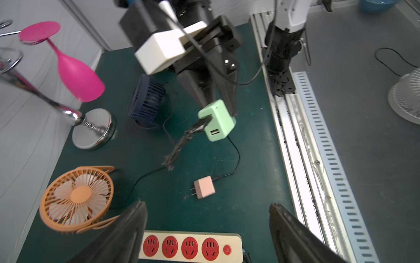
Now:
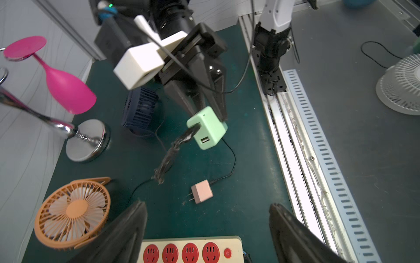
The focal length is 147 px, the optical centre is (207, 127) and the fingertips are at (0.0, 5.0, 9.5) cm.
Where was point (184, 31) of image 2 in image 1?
[204, 22]
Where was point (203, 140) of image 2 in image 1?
[213, 132]
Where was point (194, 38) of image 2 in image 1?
[213, 30]
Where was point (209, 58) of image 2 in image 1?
[226, 52]
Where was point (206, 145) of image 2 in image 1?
[215, 137]
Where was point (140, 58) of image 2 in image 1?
[164, 44]
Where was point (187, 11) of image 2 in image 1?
[206, 1]
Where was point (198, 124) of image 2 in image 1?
[209, 116]
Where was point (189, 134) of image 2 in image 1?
[202, 124]
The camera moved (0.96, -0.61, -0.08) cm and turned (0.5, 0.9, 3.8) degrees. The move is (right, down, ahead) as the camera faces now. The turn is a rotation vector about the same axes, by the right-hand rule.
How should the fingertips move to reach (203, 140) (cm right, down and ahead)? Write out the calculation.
In image 1: (213, 132)
Lens distortion: small
Corrected for the turn = (213, 132) rotated by (-0.5, -0.9, -3.8) degrees = (211, 133)
Disparity in x = 211 - 203 = 8 px, too small to triangulate
Depth ≈ 17.2 cm
Right of the camera = (x - centre x) · depth / focal length = (203 - 207) · 17.2 / 147 = -0.5 cm
Down from the camera = (y - centre y) · depth / focal length = (140 - 127) · 17.2 / 147 = 1.5 cm
From the fingertips = (right, down, depth) - fingertips = (-0.5, 1.5, 17.2) - (0.0, 5.0, 9.5) = (-0.5, -3.5, 7.7) cm
Would the fingertips close on that exact spot? no
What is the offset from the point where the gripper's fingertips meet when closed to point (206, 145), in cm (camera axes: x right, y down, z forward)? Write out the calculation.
In image 1: (215, 137)
Lens distortion: small
Corrected for the turn = (215, 137) rotated by (-0.5, -0.9, -3.8) degrees = (213, 138)
Disparity in x = 213 - 206 = 7 px, too small to triangulate
Depth ≈ 17.3 cm
Right of the camera = (x - centre x) · depth / focal length = (206 - 207) · 17.3 / 147 = -0.1 cm
Down from the camera = (y - centre y) · depth / focal length = (145 - 127) · 17.3 / 147 = 2.1 cm
From the fingertips = (right, down, depth) - fingertips = (-0.1, 2.1, 17.3) - (0.0, 5.0, 9.5) = (-0.1, -2.9, 7.8) cm
Would the fingertips close on that exact spot? no
